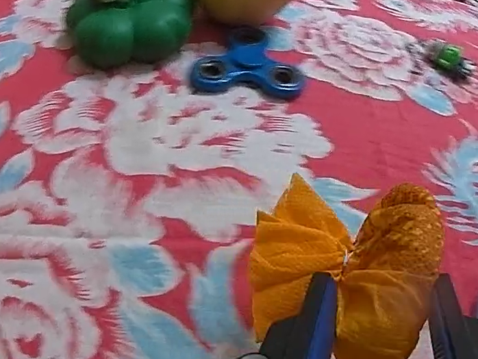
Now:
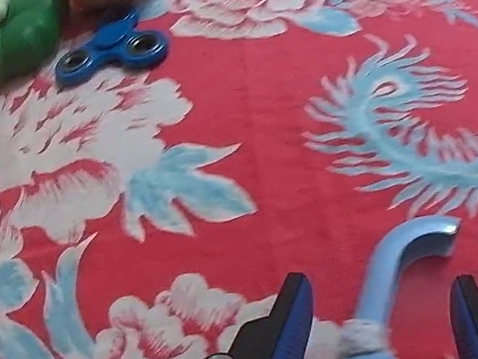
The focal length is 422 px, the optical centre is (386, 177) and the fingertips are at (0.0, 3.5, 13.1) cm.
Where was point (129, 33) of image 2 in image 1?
[268, 60]
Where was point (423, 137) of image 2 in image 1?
out of view
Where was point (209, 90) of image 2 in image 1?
[345, 136]
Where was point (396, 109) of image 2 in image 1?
out of view
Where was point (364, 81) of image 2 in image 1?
[463, 158]
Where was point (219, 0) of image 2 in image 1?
[339, 52]
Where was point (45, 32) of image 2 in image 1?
[181, 30]
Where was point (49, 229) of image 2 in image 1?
[196, 225]
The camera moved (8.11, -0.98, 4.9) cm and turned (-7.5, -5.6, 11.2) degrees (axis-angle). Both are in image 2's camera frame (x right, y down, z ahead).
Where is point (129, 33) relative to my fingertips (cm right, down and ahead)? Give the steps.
Same point in image 1: (268, 60)
Lens distortion: too large to triangulate
Estimated depth ≈ 20.1 cm
Right of the camera ≈ -14.9 cm
Down from the camera ≈ -8.3 cm
Offset = (right, down, depth) − fingertips = (-14.9, -8.3, 20.1) − (0.0, 3.5, 13.1) = (-14.9, -11.8, 7.0) cm
If I closed now, would that point be between the fingertips? no
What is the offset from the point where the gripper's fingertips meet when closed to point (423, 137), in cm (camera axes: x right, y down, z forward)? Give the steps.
Same point in image 1: out of view, so can't triangulate
Estimated depth ≈ 19.9 cm
Right of the camera = (x − centre x) × depth ÷ focal length = (423 − 386) × 19.9 ÷ 422 = 1.7 cm
Down from the camera = (y − centre y) × depth ÷ focal length = (137 − 177) × 19.9 ÷ 422 = -1.9 cm
Offset = (right, down, depth) − fingertips = (1.7, -1.9, 19.9) − (0.0, 3.5, 13.1) = (1.7, -5.4, 6.8) cm
If I closed now, would that point be between the fingertips? no
